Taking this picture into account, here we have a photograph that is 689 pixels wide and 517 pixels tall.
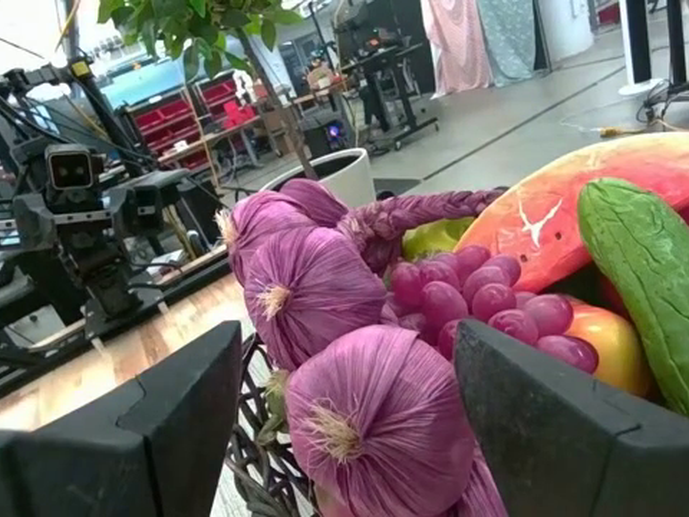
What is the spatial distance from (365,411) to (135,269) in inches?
28.40

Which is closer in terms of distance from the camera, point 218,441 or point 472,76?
point 218,441

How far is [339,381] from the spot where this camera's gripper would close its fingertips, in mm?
19

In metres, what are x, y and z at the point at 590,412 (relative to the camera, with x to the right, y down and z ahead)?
(0.033, 0.021, 0.066)

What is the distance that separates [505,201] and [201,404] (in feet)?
0.81

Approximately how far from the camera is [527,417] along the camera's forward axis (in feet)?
0.25

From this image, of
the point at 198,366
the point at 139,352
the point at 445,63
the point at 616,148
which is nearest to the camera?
the point at 198,366

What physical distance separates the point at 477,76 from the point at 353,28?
1.52m

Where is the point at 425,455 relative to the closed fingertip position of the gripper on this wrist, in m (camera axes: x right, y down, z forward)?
(0.020, 0.032, 0.012)

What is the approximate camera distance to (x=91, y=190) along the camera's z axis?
0.53m

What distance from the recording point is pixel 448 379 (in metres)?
0.13

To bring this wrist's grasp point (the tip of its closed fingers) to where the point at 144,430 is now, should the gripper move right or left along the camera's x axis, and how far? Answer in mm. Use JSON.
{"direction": "left", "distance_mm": 26}

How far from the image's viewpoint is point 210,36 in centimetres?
41.8

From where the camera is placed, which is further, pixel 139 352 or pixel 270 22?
pixel 139 352

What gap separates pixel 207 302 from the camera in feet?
2.26

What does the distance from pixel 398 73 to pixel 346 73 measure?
1.532 ft

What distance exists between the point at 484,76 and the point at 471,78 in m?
0.13

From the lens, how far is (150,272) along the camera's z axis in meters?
0.77

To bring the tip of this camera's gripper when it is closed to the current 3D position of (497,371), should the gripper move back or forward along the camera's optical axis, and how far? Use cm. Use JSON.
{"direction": "back", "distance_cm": 2.4}

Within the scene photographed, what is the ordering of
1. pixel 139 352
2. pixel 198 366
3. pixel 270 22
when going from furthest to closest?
pixel 139 352 > pixel 270 22 > pixel 198 366

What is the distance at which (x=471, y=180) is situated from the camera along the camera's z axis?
293.7 cm

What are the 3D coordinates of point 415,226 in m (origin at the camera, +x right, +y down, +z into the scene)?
(0.046, -0.021, 0.313)

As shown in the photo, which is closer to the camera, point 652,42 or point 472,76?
point 652,42

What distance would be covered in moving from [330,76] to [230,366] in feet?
15.35

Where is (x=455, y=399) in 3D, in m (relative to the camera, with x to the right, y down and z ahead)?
(0.029, 0.037, 0.125)

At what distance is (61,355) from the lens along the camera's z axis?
0.67 m

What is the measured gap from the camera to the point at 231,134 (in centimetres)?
424.0
